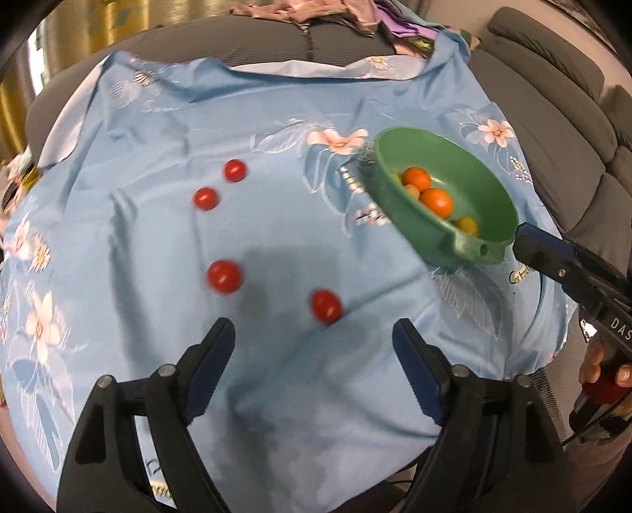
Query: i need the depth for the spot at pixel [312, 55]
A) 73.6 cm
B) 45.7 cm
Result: B
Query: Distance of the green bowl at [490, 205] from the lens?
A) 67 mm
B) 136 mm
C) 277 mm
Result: C
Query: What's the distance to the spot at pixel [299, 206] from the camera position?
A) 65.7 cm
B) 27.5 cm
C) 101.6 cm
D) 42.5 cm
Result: B
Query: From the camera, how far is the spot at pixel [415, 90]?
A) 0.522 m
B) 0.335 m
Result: A
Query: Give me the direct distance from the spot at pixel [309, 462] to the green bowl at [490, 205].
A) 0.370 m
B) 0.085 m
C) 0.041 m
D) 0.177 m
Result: A
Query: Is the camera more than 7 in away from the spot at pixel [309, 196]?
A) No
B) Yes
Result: B
